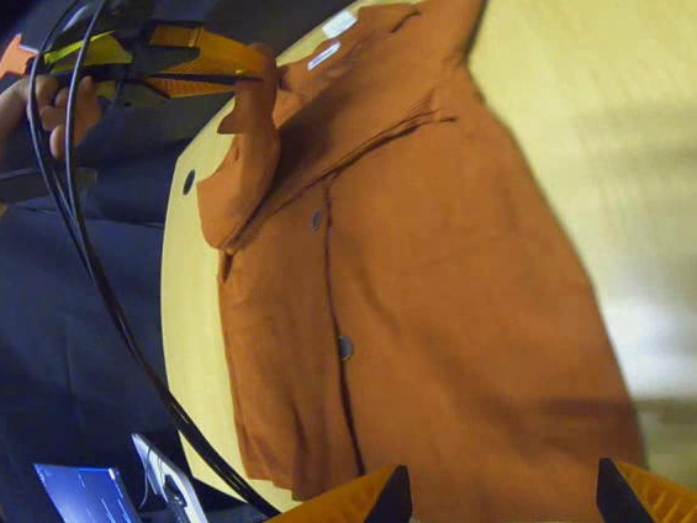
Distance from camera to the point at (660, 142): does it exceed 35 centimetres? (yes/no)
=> No
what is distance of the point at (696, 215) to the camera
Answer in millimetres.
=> Approximately 151 millimetres
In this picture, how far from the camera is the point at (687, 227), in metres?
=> Approximately 0.154 metres
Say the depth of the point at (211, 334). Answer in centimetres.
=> Approximately 56.0 centimetres
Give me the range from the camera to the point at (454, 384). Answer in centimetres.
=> Approximately 23.2 centimetres
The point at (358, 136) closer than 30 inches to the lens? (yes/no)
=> Yes
